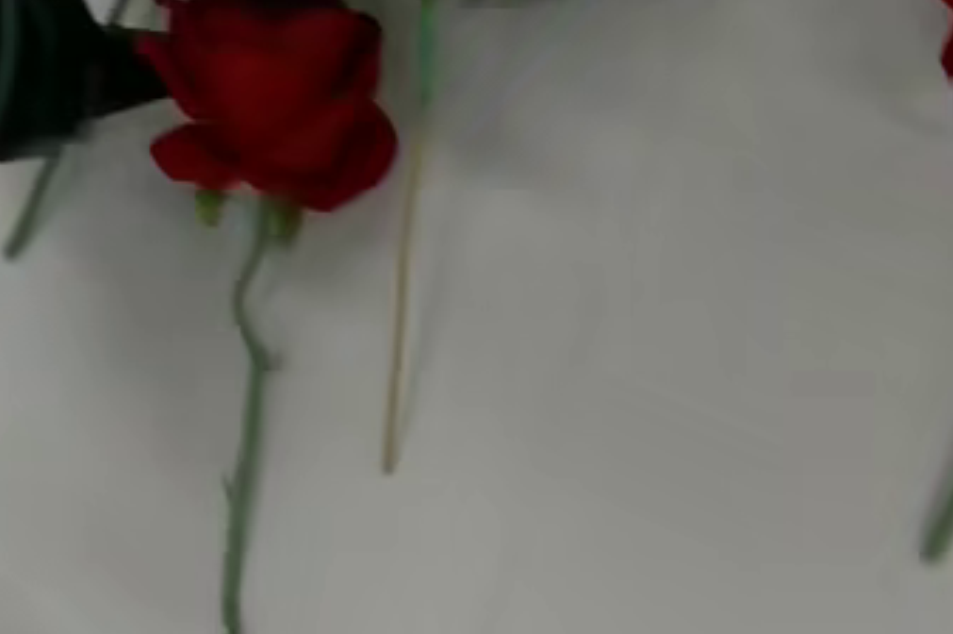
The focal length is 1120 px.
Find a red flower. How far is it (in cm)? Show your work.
Location: (289, 91)
Endpoints: (179, 106), (376, 87)
Span in pixels = √((376 − 179)² + (106 − 87)²) = 198 px
True span ≈ 6.8 cm
Distance from the camera = focal length × true span ÷ span in pixels = 1120 × 6.8 ÷ 198 = 38.5 cm
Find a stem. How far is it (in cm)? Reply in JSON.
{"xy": [253, 417], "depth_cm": 44.6}
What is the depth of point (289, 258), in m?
0.43
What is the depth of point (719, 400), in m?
0.37
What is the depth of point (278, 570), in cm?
45.2
